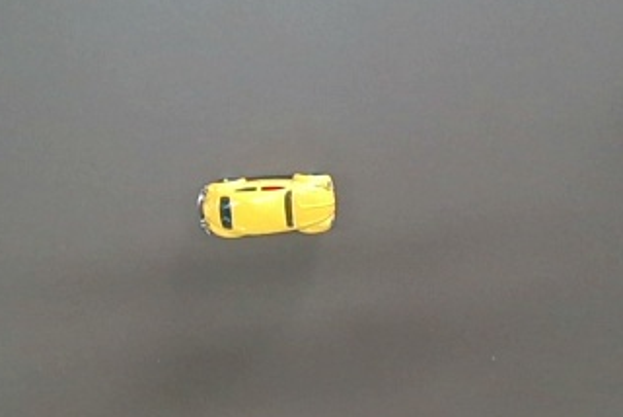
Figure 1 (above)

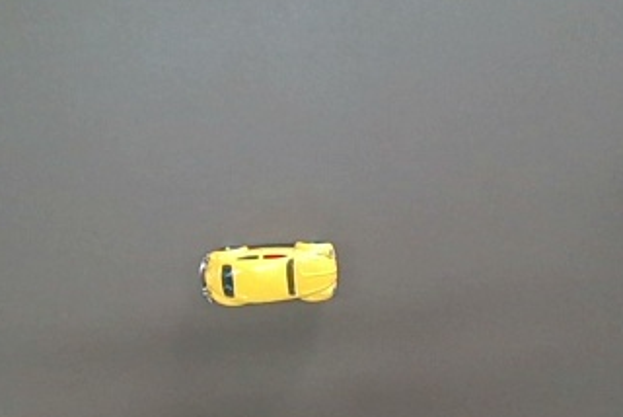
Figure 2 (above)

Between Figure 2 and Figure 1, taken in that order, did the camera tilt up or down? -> down
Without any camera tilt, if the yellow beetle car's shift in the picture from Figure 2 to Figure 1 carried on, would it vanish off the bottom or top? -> top
